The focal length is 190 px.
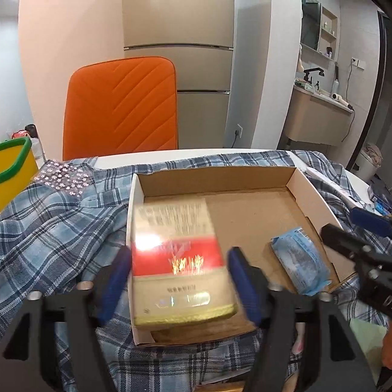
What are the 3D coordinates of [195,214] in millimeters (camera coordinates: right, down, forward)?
(0, 13, 127)

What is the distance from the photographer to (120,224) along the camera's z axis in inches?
8.04

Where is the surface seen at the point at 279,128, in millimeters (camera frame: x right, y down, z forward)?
(592, -472, 1146)

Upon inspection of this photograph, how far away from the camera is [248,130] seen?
48.05 inches

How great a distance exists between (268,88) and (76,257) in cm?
120.1

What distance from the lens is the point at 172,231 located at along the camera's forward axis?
0.115m

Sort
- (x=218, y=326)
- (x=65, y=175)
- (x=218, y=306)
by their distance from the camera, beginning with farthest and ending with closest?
(x=65, y=175) > (x=218, y=326) > (x=218, y=306)

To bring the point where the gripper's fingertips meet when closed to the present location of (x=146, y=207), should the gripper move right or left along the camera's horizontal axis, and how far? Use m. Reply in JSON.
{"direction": "left", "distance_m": 0.023}

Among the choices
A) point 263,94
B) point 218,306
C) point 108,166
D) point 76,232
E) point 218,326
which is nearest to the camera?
point 218,306

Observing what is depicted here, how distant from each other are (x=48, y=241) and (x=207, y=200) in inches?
7.79

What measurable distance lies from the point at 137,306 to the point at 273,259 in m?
0.162

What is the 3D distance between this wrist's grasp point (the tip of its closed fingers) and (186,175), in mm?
119

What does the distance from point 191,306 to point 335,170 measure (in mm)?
415

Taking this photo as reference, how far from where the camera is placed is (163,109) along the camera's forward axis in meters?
0.417

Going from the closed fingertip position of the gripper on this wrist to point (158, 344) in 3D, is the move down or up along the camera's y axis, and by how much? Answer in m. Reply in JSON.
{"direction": "down", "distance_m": 0.059}

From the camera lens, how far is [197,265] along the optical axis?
0.100 m

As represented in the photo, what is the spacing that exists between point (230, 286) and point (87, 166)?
28.4 cm

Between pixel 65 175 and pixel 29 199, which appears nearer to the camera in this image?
pixel 29 199

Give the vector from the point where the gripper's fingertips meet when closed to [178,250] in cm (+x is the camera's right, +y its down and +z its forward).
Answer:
(0.3, -0.6, -2.3)

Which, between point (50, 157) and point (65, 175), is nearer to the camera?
point (65, 175)

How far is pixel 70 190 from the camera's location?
21.8 cm

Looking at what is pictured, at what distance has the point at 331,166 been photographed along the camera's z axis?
0.330m

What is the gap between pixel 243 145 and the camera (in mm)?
1323

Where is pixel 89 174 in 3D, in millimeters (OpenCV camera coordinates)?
(-167, -35, 257)

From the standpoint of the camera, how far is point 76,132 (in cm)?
45.4

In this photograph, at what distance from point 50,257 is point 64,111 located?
58.91 inches

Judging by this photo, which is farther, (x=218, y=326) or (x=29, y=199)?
(x=29, y=199)
